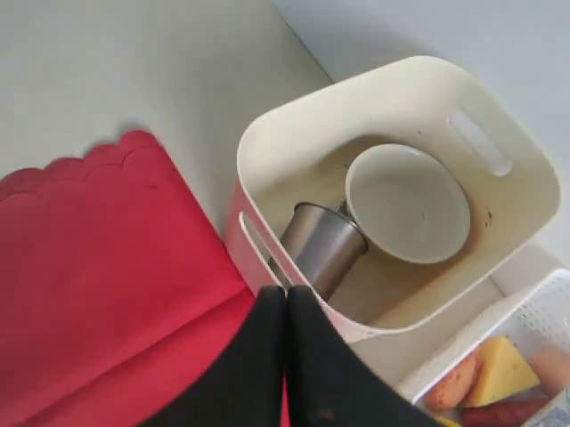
How much farther from the viewer is the surface at (282,97) than the steel cup @ (322,245)? Measure in millimetres. -> 136 millimeters
In this photo, does the surface at (452,143) lie less than 600 millimeters from the point the shot was taken from? -> yes
What's the camera depth reading for the surface at (210,77)? Measure in millimetres. -> 487 millimeters
What is the distance between the camera and the surface at (321,73)? Measure in millimetres. -> 530 millimeters
Distance of the surface at (435,196) from camera < 600 millimeters? -> yes
For this image, determine the depth of the surface at (232,408). Measure in millimetres. -> 64 millimeters
Camera-to-surface at (142,132) range? Measure in millimetres. -> 436 millimeters
